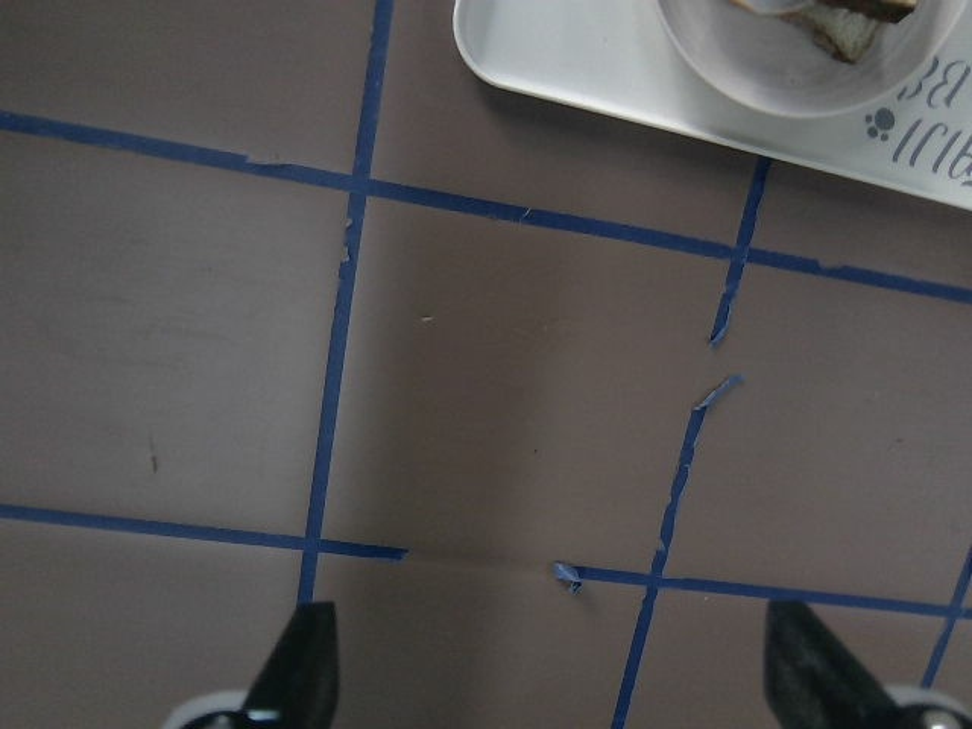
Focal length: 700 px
does the tool need to go right to center on the plate at column 764, row 61
Return a boolean.
True
Depth estimate for the plate at column 764, row 61, please.
About 42.6 centimetres
To have my jaws aim straight at the plate at column 764, row 61, which way in my camera view: up or down?
Up
